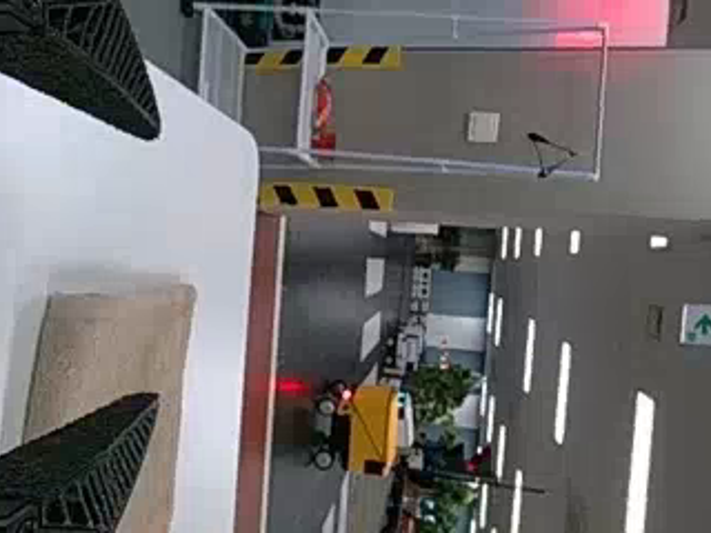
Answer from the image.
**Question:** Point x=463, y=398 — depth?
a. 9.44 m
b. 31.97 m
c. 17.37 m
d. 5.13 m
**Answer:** a

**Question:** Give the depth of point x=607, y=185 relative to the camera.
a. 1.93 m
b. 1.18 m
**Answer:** a

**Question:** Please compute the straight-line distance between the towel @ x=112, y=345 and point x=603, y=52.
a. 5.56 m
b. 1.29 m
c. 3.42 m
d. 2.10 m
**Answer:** d

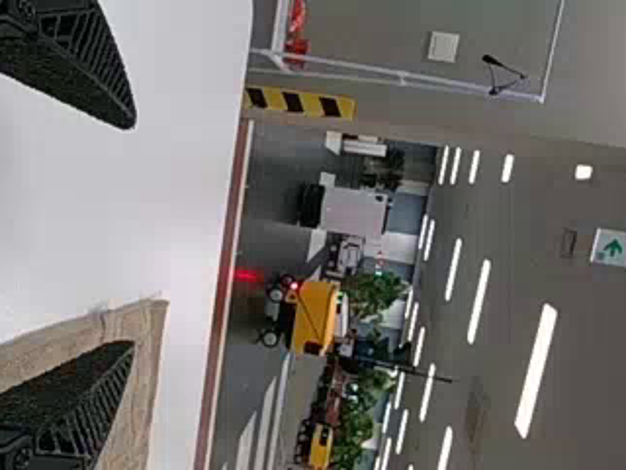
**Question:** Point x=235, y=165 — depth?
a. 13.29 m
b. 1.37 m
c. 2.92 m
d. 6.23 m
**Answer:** c

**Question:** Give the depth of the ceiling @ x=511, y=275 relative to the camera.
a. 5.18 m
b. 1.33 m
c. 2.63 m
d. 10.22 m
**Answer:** a

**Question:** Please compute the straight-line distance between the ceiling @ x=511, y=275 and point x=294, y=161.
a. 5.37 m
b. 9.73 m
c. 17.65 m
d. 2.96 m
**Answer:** d

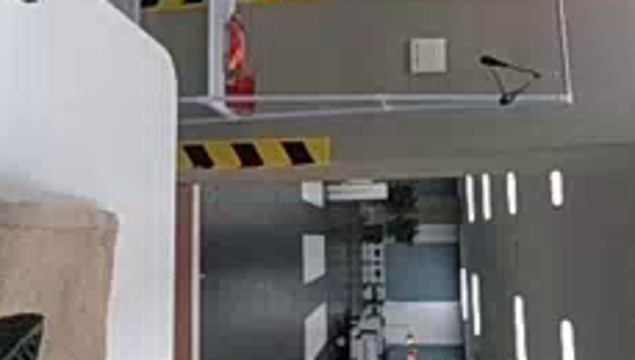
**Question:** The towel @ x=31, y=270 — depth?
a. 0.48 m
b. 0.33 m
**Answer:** b

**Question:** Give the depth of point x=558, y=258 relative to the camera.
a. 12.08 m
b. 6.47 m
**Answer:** b

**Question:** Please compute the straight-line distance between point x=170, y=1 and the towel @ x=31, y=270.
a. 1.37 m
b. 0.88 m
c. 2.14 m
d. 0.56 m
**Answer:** c

